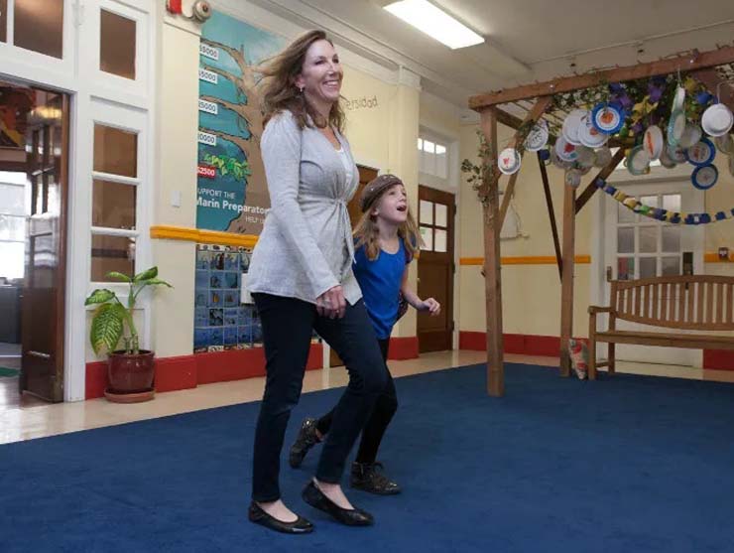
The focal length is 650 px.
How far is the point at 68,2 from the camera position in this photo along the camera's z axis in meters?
3.99

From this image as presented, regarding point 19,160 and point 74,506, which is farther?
point 19,160

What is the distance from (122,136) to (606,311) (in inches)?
163

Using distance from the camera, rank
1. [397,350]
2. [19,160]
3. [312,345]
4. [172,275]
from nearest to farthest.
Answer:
1. [172,275]
2. [312,345]
3. [397,350]
4. [19,160]

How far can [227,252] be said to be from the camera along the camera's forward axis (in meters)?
4.96

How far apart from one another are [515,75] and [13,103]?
5696 mm

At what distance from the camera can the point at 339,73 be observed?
181 centimetres

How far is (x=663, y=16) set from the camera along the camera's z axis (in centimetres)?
539

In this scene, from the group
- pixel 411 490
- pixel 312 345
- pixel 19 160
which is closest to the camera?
pixel 411 490

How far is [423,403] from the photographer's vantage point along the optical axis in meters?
4.07

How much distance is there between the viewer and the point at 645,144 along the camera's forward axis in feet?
14.1

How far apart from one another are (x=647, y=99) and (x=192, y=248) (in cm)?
322

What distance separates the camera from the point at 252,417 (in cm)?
358

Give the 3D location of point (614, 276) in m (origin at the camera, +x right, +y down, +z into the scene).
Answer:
(2.66, 0.00, 6.97)

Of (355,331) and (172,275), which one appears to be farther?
(172,275)

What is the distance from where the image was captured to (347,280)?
1.87 metres

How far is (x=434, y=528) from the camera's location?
6.32 feet

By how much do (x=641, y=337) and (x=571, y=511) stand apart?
3454 millimetres

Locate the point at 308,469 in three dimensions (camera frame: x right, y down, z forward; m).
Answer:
(-0.23, 0.76, 2.57)

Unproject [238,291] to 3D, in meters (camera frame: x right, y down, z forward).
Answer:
(-1.00, 0.12, 5.07)

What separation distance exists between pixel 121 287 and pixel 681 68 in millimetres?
3772

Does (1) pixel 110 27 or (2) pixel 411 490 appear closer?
(2) pixel 411 490

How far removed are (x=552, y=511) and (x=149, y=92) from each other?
3.70 m
